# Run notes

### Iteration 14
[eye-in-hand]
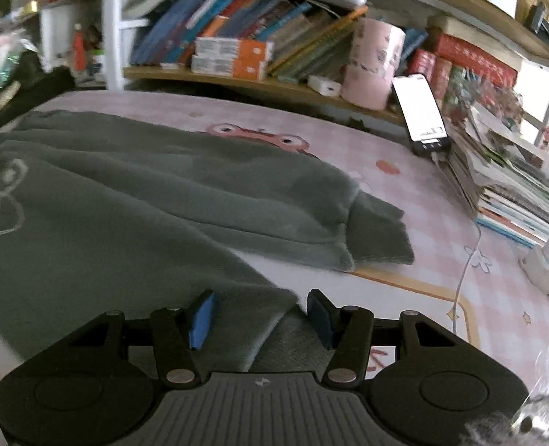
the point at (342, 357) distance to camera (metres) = 0.06
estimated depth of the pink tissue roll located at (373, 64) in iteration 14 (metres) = 0.37
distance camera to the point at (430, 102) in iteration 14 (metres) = 0.40

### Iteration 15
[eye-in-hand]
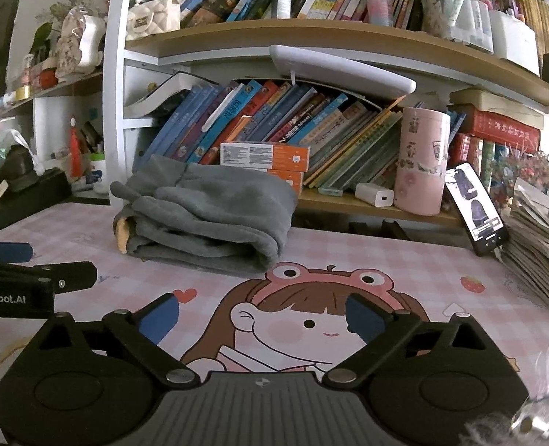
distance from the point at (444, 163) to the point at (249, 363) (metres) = 0.38
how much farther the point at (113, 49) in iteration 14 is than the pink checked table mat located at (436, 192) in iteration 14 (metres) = 0.11
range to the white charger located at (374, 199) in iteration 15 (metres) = 0.40
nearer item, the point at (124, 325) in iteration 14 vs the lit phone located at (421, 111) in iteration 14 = point at (124, 325) in iteration 14
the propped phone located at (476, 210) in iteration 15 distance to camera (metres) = 0.36
